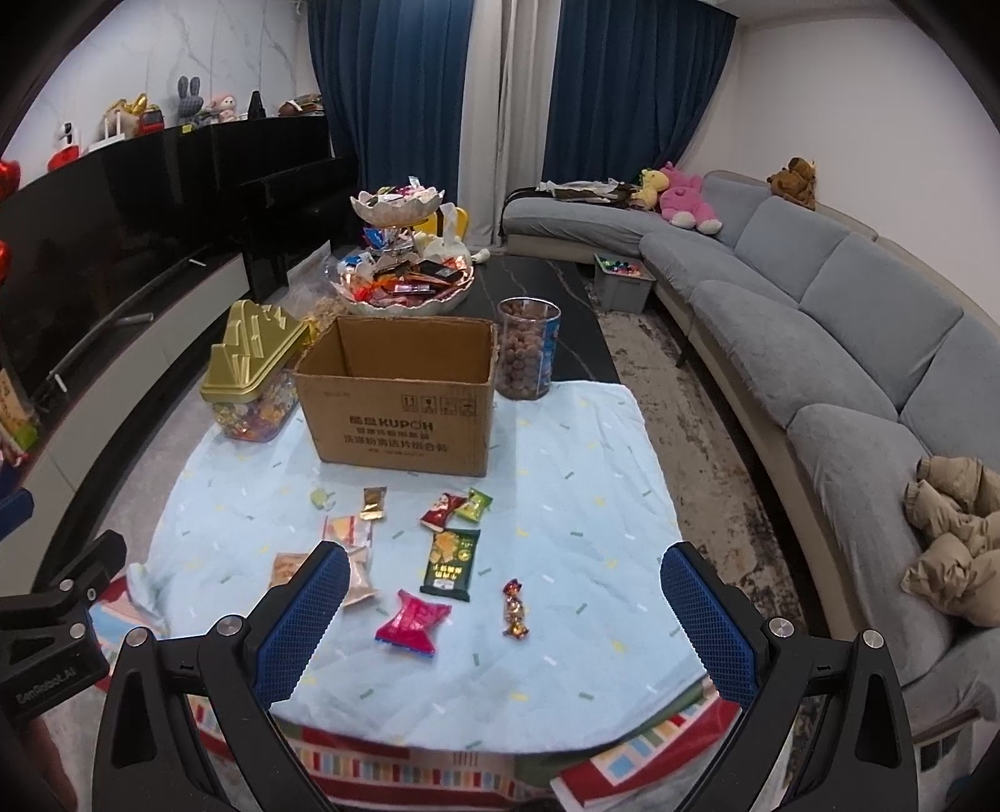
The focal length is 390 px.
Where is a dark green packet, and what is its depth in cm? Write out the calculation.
Pixel: (453, 551)
Opposite edges: (428, 557), (473, 566)
Size in the image = sqrt((473 - 428)**2 + (566 - 557)**2) = 46 px
Actual size ~ 4.9 cm
Depth = focal length * actual size / size in the image = 390 * 4.9 / 46 = 41.5 cm
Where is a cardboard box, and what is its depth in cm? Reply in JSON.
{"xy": [390, 393], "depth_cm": 40.2}
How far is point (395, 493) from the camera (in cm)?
47.0
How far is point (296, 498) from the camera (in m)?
0.445
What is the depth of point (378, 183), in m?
2.196
